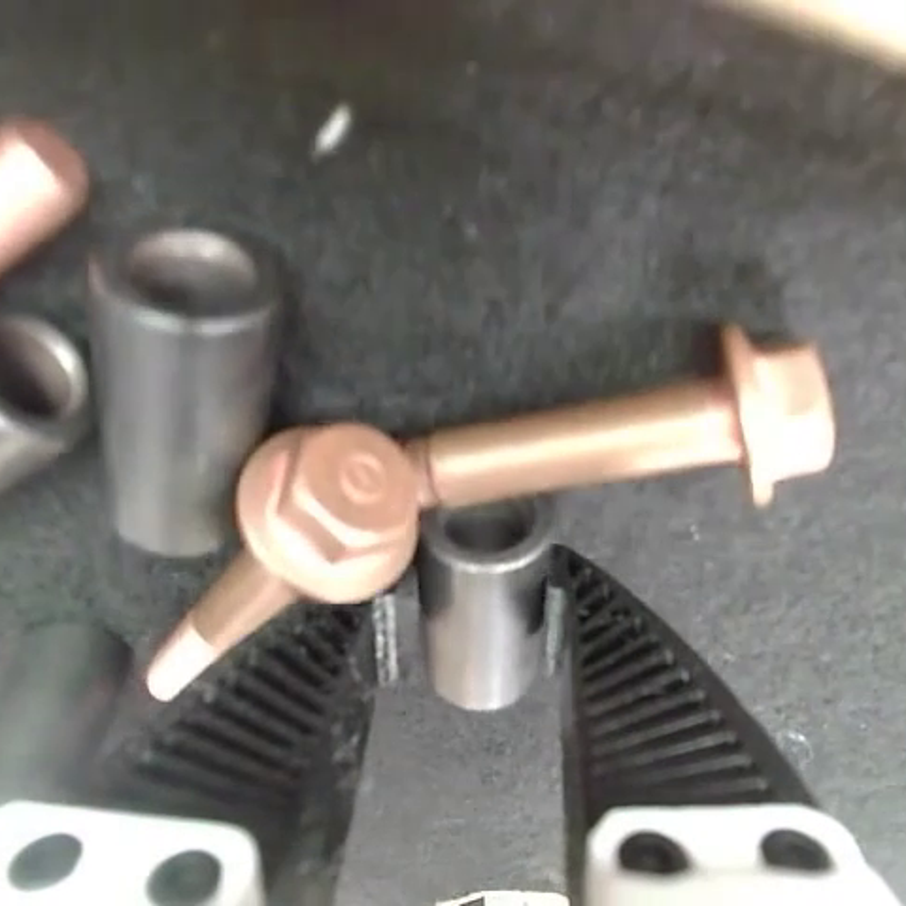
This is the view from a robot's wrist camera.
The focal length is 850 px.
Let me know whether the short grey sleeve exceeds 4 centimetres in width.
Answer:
no
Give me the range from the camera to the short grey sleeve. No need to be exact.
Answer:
11 centimetres
